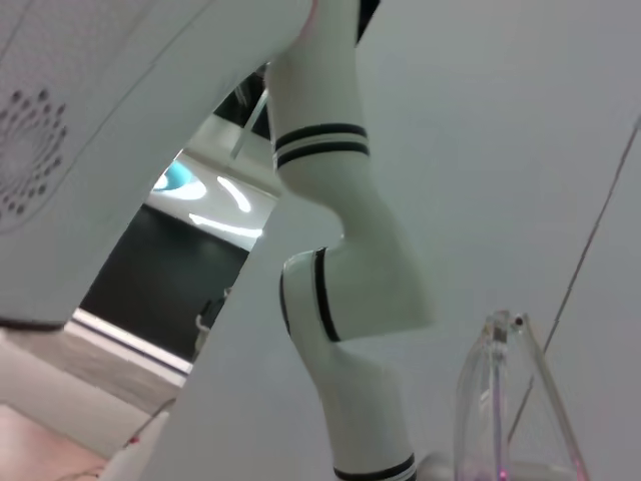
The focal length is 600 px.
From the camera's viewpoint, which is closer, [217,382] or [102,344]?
[217,382]

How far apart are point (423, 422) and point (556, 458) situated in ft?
0.500

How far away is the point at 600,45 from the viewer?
830 millimetres

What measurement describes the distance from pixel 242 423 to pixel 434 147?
0.424m

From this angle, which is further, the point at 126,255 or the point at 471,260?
the point at 126,255

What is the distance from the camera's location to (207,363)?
74.2cm

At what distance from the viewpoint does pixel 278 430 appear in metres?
0.719

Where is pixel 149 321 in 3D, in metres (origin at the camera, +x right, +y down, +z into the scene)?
(-1.093, 0.486, 3.759)

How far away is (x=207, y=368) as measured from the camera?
2.430ft

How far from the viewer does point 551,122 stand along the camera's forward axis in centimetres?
80.6

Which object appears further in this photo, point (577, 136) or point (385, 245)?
point (577, 136)

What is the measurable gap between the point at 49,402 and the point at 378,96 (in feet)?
7.969

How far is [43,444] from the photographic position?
7.648 ft

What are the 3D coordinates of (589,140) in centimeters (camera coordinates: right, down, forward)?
(34.2, -13.3, 79.8)

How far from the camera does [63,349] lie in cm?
337.0

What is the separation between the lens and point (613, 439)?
70.2cm

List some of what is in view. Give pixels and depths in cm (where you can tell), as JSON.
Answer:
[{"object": "white arm segment", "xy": [350, 301], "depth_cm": 38.6}, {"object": "glasses", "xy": [499, 401]}]

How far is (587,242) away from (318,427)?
403mm
